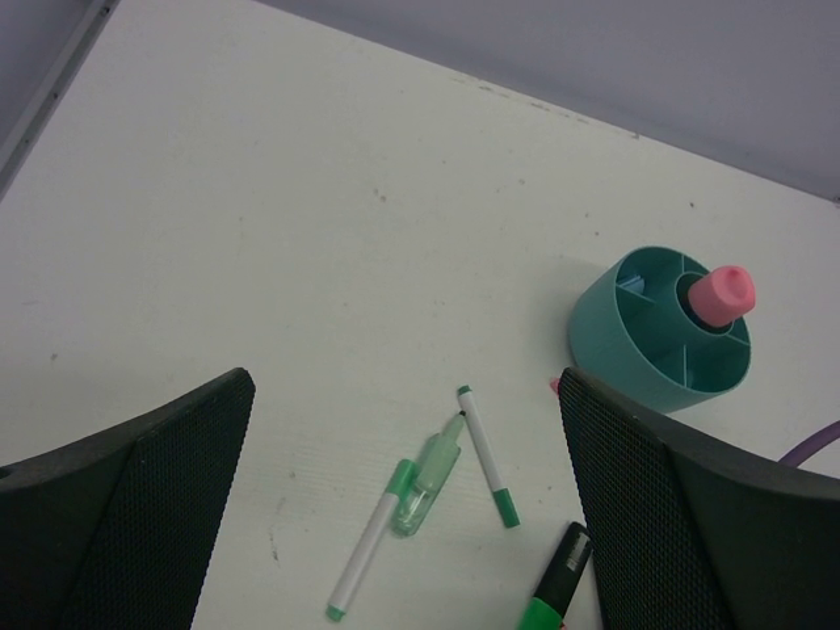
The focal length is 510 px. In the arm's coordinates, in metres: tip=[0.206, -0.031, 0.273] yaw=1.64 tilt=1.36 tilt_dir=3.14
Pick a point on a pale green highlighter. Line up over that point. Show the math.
Pale green highlighter: pixel (432, 482)
Spot straight below the gripper: (303, 524)
Offset right in the image: about 0.096 m
Offset up in the image: about 0.033 m
Image right, in the arm's axes = (cos(yaw), sin(yaw)) = (cos(1.64), sin(1.64)) = (-0.069, 0.998)
Image up, in the arm's axes = (-sin(yaw), cos(yaw)) = (-0.998, -0.069)
Move = offset right * image right + offset up * image up = 0.096 * (-0.069, 0.998) + 0.033 * (-0.998, -0.069) = (-0.040, 0.094) m
Goal = tip + move = (0.206, -0.031) + (-0.040, 0.094) = (0.166, 0.063) m
Distance to move = sqrt((-0.040)^2 + 0.094^2) = 0.102 m
Lined up to begin with (within 0.02 m)? 0.102 >= 0.02, so no
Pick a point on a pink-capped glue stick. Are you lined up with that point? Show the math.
Pink-capped glue stick: pixel (722, 293)
Spot straight below the gripper: (303, 524)
Offset right in the image: about 0.291 m
Offset up in the image: about 0.160 m
Image right, in the arm's axes = (cos(yaw), sin(yaw)) = (cos(1.64), sin(1.64)) = (-0.069, 0.998)
Image up, in the arm's axes = (-sin(yaw), cos(yaw)) = (-0.998, -0.069)
Move = offset right * image right + offset up * image up = 0.291 * (-0.069, 0.998) + 0.160 * (-0.998, -0.069) = (-0.180, 0.279) m
Goal = tip + move = (0.206, -0.031) + (-0.180, 0.279) = (0.026, 0.248) m
Distance to move = sqrt((-0.180)^2 + 0.279^2) = 0.332 m
Lined up (within 0.02 m)? 0.332 >= 0.02, so no
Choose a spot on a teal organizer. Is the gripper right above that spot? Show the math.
Teal organizer: pixel (617, 339)
Spot straight below the gripper: (303, 524)
Offset right in the image: about 0.238 m
Offset up in the image: about 0.144 m
Image right, in the arm's axes = (cos(yaw), sin(yaw)) = (cos(1.64), sin(1.64)) = (-0.069, 0.998)
Image up, in the arm's axes = (-sin(yaw), cos(yaw)) = (-0.998, -0.069)
Move = offset right * image right + offset up * image up = 0.238 * (-0.069, 0.998) + 0.144 * (-0.998, -0.069) = (-0.160, 0.228) m
Goal = tip + move = (0.206, -0.031) + (-0.160, 0.228) = (0.046, 0.197) m
Distance to move = sqrt((-0.160)^2 + 0.228^2) = 0.279 m
Lined up (within 0.02 m)? 0.279 >= 0.02, so no
